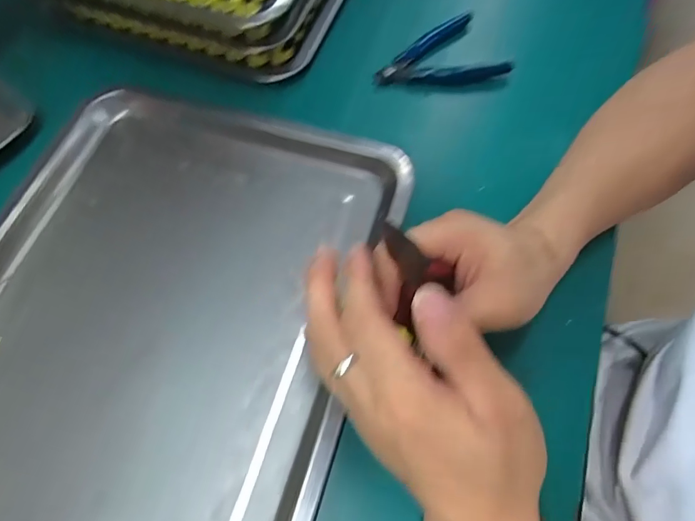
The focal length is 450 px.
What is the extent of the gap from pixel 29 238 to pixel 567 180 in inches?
15.74

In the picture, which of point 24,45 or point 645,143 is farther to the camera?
point 24,45

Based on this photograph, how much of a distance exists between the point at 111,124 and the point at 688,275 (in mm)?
613

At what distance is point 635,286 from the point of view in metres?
0.54

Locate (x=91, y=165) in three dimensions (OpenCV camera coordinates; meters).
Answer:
(-0.217, -0.080, 0.375)

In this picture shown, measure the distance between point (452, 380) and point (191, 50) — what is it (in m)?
0.38

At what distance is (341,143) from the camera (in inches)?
14.58

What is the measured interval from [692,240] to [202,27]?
1.757 ft

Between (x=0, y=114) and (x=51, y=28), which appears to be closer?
(x=0, y=114)

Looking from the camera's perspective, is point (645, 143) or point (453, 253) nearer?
point (453, 253)

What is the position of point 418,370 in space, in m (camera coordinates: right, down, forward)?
(0.030, 0.048, 0.195)

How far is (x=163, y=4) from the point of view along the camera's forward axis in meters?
0.38

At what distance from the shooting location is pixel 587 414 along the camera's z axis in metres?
0.30

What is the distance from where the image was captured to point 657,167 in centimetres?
31.4

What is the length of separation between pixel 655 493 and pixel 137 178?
1.551 ft

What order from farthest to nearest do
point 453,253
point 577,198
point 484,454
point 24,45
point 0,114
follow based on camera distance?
point 24,45
point 0,114
point 577,198
point 453,253
point 484,454

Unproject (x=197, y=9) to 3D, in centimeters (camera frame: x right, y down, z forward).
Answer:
(-12.2, -20.4, 36.9)

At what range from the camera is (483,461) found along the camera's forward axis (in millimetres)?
189

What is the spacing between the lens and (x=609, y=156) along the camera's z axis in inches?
12.02

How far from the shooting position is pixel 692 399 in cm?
33.3

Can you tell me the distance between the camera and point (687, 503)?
316 millimetres

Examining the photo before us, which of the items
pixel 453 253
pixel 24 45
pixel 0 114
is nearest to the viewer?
pixel 453 253

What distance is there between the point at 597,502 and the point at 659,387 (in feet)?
0.36
